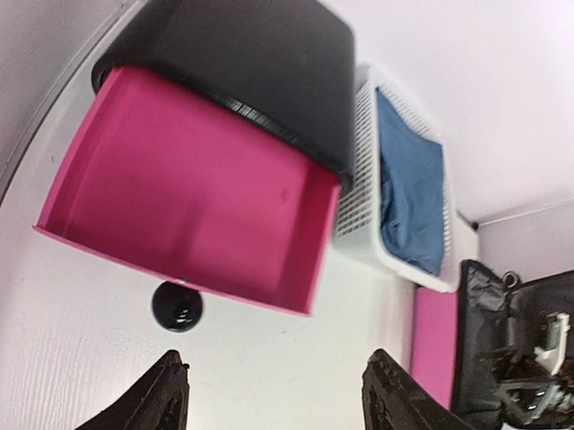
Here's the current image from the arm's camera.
distance to the surface at x=408, y=78 minus distance to the surface at x=100, y=374 (inches): 10.1
the surface at x=161, y=43 camera distance (inches): 5.6
depth of the surface at x=382, y=87 (inches): 19.4
the surface at x=309, y=26 depth value (inches): 9.0
camera-to-surface at x=432, y=77 distance (inches): 18.2
spatial distance the surface at x=432, y=77 to the surface at x=309, y=26 (inches): 13.7
